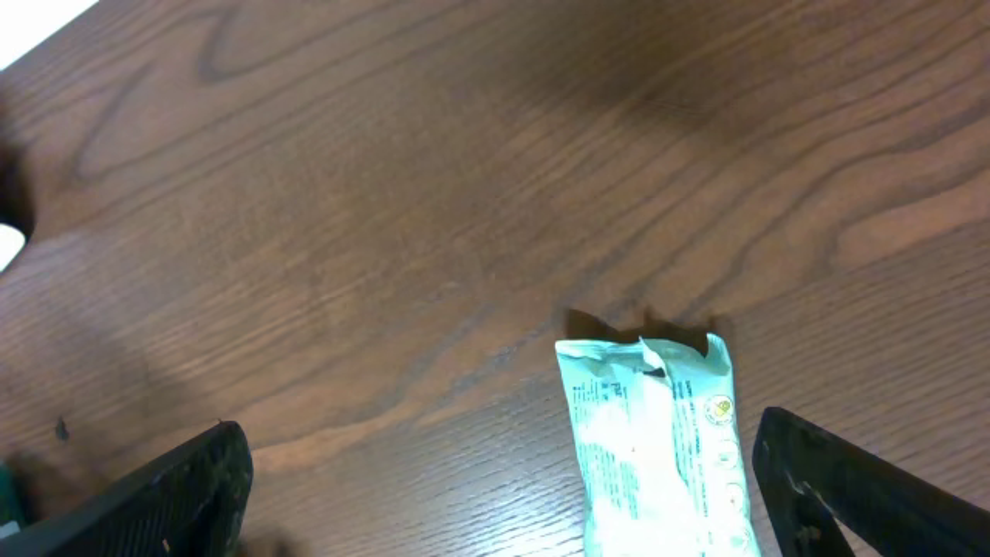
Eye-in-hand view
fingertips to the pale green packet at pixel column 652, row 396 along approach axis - 10.7 cm.
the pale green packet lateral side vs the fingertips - Right.
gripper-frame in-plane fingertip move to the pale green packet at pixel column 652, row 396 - 7.0 cm to the right and 6.8 cm down.
